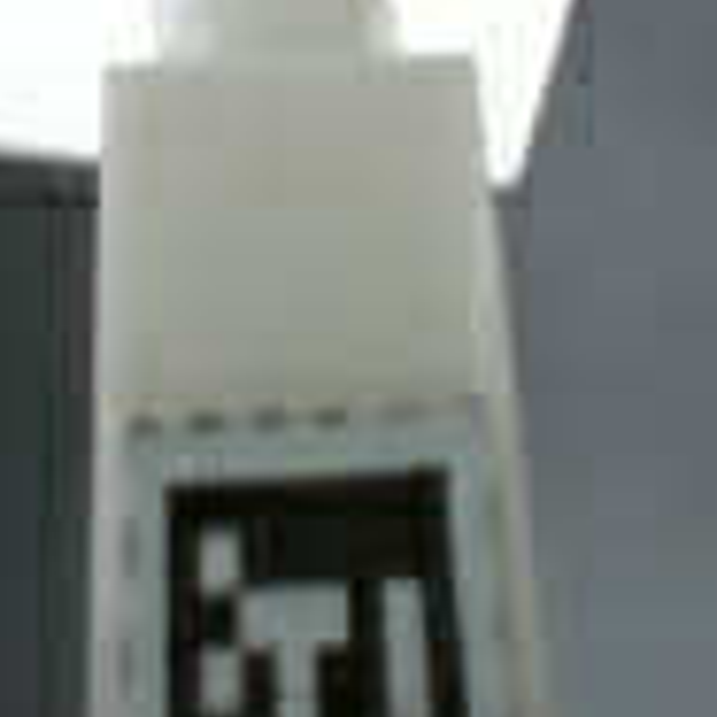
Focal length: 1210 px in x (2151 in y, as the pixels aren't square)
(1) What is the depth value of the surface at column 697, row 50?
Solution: 9 inches.
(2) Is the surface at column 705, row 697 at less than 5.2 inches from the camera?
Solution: Nope.
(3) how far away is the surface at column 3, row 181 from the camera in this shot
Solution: 8 inches.
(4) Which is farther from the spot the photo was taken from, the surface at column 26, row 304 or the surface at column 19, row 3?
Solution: The surface at column 26, row 304.
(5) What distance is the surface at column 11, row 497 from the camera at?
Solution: 10 inches.
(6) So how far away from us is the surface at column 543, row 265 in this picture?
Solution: 9 inches.
